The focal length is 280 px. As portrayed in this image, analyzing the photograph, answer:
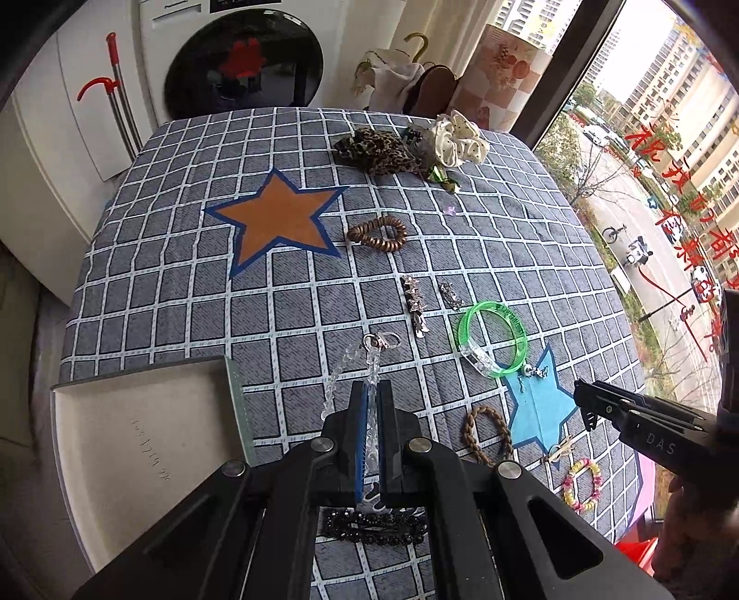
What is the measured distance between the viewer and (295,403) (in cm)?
21.0

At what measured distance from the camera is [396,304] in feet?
0.855

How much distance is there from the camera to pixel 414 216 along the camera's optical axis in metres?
0.313

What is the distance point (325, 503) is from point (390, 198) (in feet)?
1.042

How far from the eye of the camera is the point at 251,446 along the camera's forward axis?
18.0 cm

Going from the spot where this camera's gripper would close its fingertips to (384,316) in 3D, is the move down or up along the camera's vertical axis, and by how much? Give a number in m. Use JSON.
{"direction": "up", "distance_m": 0.034}

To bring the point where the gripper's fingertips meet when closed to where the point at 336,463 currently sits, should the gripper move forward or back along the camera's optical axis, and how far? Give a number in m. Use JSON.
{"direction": "back", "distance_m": 0.056}

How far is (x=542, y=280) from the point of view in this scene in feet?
1.050

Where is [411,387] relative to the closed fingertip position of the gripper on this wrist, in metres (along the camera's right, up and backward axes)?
(0.033, -0.026, -0.103)

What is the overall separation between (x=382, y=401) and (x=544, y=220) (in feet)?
1.377

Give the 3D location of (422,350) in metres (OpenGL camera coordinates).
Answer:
(0.044, -0.031, -0.249)

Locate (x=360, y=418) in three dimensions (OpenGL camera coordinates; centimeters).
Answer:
(-0.4, -3.6, -9.4)

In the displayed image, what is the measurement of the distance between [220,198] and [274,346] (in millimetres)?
192

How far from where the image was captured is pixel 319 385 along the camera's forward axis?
0.721ft

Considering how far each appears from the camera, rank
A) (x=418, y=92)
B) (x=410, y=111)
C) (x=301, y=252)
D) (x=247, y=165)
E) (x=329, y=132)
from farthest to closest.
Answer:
(x=410, y=111)
(x=418, y=92)
(x=329, y=132)
(x=247, y=165)
(x=301, y=252)

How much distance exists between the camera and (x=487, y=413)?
23.6 centimetres

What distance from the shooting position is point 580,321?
30.8 cm

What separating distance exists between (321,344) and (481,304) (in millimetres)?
155

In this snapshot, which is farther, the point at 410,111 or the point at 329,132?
the point at 410,111

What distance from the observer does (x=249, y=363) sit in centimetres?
21.5

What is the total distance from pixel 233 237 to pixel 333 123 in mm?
261

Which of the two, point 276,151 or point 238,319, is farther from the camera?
point 276,151

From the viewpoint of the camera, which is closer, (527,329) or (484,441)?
(484,441)

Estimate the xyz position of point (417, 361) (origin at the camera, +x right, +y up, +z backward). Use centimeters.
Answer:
(3.9, -4.0, -24.3)

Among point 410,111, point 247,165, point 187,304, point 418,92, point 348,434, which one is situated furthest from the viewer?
point 410,111

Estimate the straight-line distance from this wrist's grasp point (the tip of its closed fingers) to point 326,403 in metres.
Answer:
0.097

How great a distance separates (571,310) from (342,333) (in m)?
0.295
